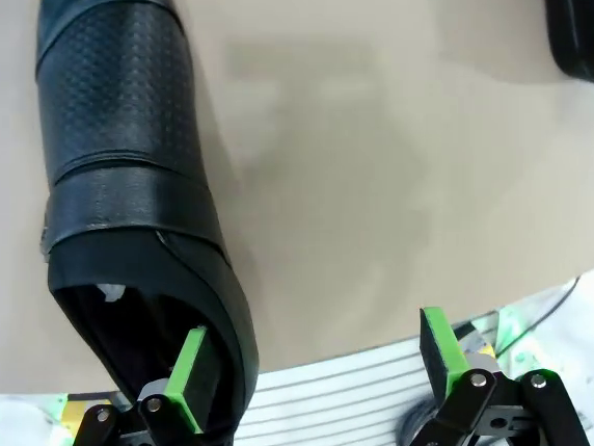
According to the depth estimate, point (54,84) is 13.4cm from the camera.
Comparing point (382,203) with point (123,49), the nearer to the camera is point (123,49).
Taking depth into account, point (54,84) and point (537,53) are 28.1cm apart.
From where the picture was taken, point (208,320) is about 14.2cm away.
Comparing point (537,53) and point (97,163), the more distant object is point (537,53).
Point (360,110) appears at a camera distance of 20.2cm.
